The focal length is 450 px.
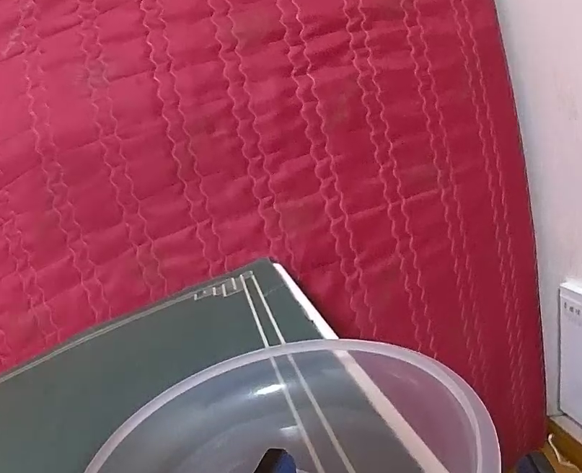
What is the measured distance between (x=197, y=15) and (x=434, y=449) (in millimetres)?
660

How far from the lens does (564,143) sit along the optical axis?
0.670 meters

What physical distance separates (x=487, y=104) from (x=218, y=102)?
0.457 m

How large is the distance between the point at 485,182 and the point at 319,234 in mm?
317

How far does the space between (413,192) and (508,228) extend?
8.47 inches

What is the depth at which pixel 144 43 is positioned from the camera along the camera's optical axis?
0.613m

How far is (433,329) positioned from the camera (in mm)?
760

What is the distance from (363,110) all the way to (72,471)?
0.618 metres

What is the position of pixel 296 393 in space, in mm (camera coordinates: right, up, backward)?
(1, -102, -280)

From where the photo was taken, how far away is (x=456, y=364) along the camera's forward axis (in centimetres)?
78.5

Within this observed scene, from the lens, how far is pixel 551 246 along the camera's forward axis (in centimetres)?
76.7

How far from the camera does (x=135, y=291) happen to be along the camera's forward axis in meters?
0.657

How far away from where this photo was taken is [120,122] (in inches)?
24.41

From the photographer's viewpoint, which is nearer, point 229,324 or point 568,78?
point 229,324

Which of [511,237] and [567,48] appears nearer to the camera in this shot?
[567,48]

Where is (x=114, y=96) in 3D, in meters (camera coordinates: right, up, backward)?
(-0.272, 0.219, -0.614)

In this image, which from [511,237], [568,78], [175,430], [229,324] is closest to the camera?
[175,430]

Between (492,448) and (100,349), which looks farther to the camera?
(100,349)

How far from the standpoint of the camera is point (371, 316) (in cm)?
72.7

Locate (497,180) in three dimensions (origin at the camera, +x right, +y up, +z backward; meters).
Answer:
(0.369, 0.116, -0.753)

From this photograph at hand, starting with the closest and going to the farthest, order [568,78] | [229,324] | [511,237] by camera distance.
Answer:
[229,324], [568,78], [511,237]

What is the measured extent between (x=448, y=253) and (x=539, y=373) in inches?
15.73

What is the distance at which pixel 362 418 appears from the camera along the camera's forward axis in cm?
24.4
